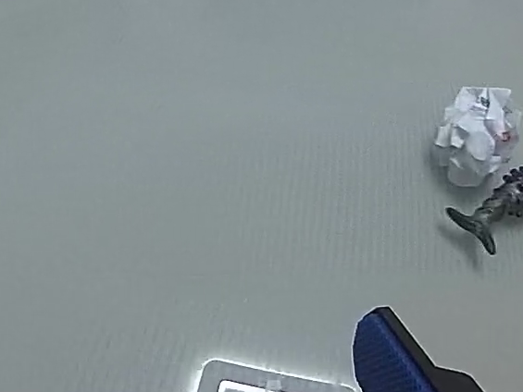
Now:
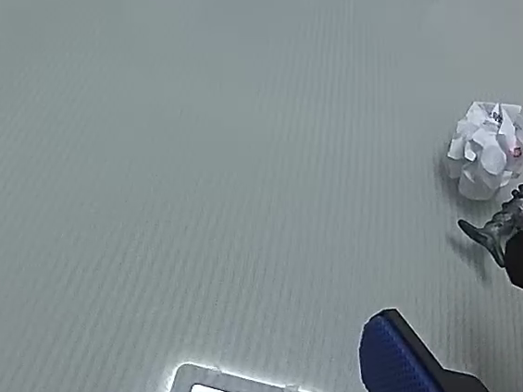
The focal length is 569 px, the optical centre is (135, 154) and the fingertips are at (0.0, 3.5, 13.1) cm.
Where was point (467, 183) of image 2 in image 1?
[455, 170]
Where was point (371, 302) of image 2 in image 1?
[366, 298]
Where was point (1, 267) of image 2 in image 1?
[10, 271]
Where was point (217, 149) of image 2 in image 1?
[211, 149]
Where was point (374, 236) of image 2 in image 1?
[365, 228]
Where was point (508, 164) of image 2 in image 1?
[497, 148]
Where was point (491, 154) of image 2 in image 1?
[477, 140]
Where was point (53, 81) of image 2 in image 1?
[49, 90]
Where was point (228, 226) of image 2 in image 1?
[228, 223]
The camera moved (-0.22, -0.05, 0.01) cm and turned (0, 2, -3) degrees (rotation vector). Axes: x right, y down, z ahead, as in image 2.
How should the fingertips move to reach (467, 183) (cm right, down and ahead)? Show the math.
Same point in image 1: (455, 170)
Lens distortion: too large to triangulate
Depth ≈ 20.2 cm
Right of the camera ≈ 13.4 cm
Down from the camera ≈ 1.2 cm
From the fingertips = (right, down, depth) − fingertips = (13.4, 1.2, 20.2) − (0.0, 3.5, 13.1) = (13.4, -2.3, 7.1) cm
Would the fingertips close on that exact spot? no
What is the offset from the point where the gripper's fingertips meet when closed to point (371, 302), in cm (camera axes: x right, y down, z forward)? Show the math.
Same point in image 1: (366, 298)
Lens distortion: too large to triangulate
Depth ≈ 17.7 cm
Right of the camera ≈ 8.0 cm
Down from the camera ≈ 5.1 cm
From the fingertips = (right, down, depth) − fingertips = (8.0, 5.1, 17.7) − (0.0, 3.5, 13.1) = (8.0, 1.6, 4.6) cm
Would the fingertips close on that exact spot? no
